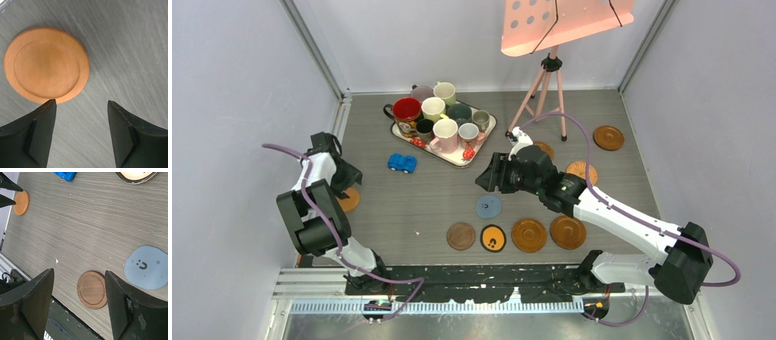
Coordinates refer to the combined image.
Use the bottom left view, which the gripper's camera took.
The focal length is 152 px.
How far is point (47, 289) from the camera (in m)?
0.125
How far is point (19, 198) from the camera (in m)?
0.551
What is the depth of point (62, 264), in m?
0.424
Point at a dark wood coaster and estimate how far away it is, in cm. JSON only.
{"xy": [92, 289], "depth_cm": 35.6}
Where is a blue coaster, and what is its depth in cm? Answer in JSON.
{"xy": [149, 267], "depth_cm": 28.7}
